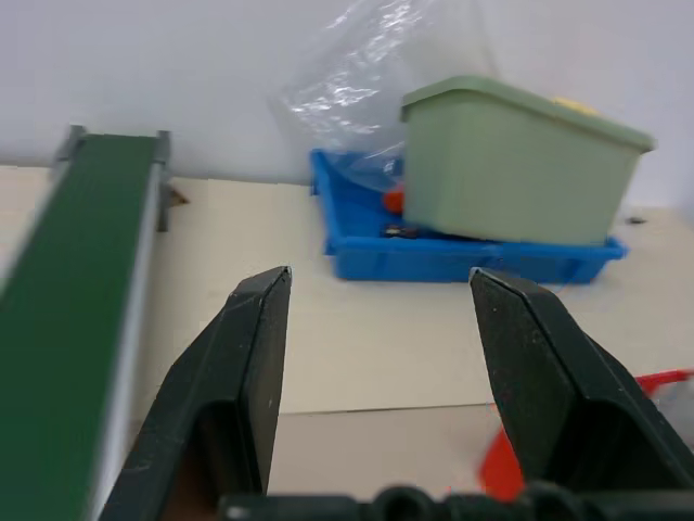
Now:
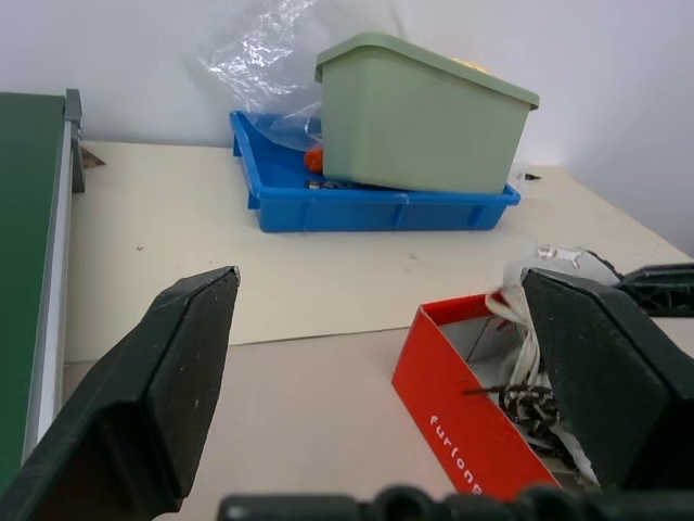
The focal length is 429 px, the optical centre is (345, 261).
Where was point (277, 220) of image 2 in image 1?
[352, 269]
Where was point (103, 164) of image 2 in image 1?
[187, 202]
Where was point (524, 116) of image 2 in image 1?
[634, 160]
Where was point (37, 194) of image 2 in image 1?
[121, 242]
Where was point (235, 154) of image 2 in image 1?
[314, 193]
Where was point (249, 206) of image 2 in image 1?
[324, 252]
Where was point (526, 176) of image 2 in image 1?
[628, 220]
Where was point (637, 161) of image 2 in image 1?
out of view
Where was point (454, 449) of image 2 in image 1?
out of view
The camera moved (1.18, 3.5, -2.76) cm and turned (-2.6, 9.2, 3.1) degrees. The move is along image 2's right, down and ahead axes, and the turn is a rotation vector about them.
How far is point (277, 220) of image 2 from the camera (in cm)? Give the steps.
Match in image 1: (352, 269)
Lens distortion: small
With the camera's turn undone = (352, 269) rotated by (2.6, -9.2, -3.1) degrees = (283, 251)
Disparity in y = 251 - 220 = 31 px
Pixels from centre = 251 - 261 = -10 px
Depth = (focal length * move down - pixels from centre * move ahead) / disparity = (429 * 3.5 - (-10) * (-2.76)) / 31 = (1501.5 - 27.6) / 31 = 1473.9 / 31 = 47.5 cm
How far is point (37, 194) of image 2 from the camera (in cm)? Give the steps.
Match in image 1: (121, 242)
Lens distortion: small
With the camera's turn undone = (121, 242) rotated by (2.6, -9.2, -3.1) degrees = (22, 235)
Disparity in y = 235 - 194 = 41 px
Pixels from centre = 235 - 261 = -26 px
Depth = (focal length * move down - pixels from centre * move ahead) / disparity = (429 * 3.5 - (-26) * (-2.76)) / 41 = (1501.5 - 71.76) / 41 = 1429.74 / 41 = 34.9 cm
